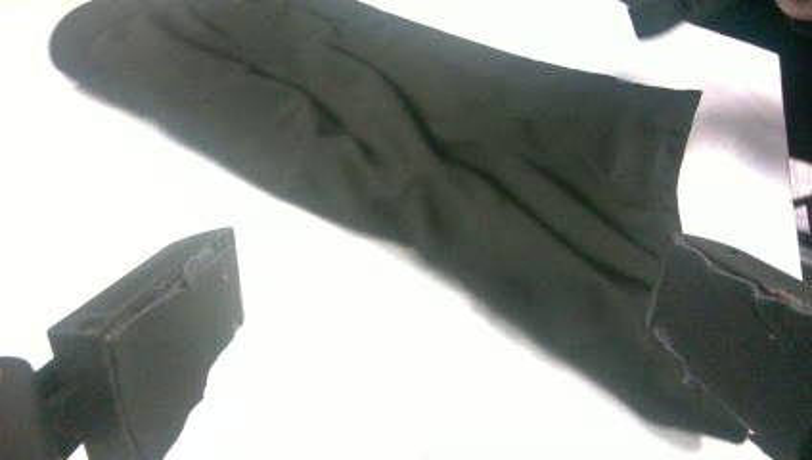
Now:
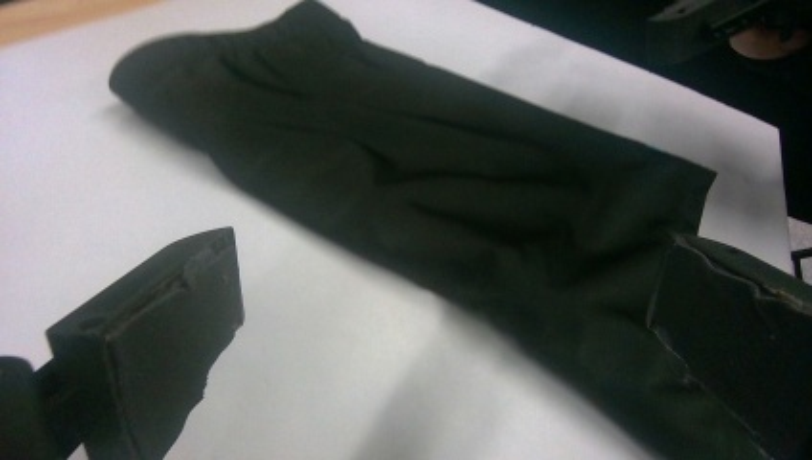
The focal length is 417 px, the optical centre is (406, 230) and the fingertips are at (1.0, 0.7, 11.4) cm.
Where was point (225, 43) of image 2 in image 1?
[155, 0]
